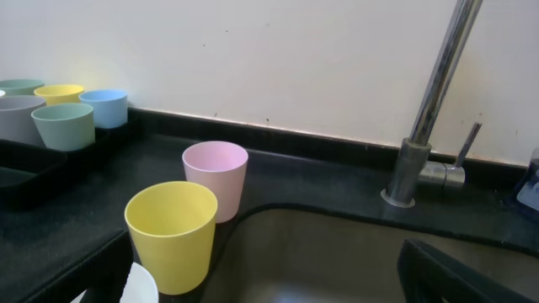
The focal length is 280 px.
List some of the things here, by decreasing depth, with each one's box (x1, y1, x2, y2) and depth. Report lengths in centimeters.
- light green cup: [0, 79, 44, 96]; 49.4 cm
- yellow cup: [34, 84, 84, 105]; 47.9 cm
- light blue cup: [79, 89, 127, 129]; 45.7 cm
- bottle: [506, 147, 539, 222]; 41.4 cm
- black tray: [0, 115, 141, 210]; 40.2 cm
- gray cup: [0, 96, 45, 146]; 39.4 cm
- metal faucet: [381, 0, 483, 208]; 37.5 cm
- light green cup: [31, 104, 95, 152]; 37.4 cm
- sink basin: [201, 210, 539, 303]; 36.2 cm
- pink cup: [183, 141, 248, 223]; 35.7 cm
- yellow cup: [125, 182, 217, 295]; 27.6 cm

